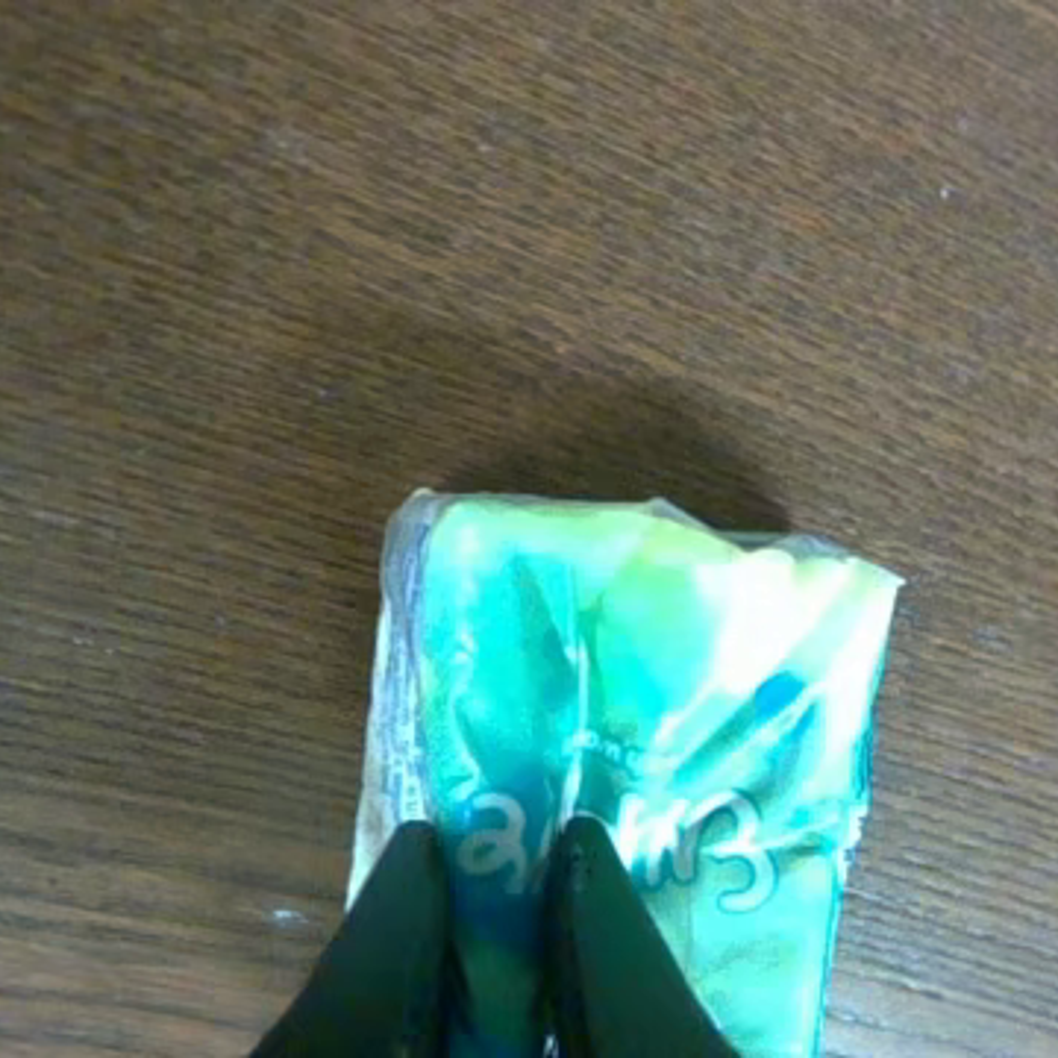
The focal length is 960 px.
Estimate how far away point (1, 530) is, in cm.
10.5
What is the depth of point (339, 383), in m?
0.111
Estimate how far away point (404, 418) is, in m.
0.112
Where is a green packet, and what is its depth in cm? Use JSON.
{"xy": [630, 656], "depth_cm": 8.8}
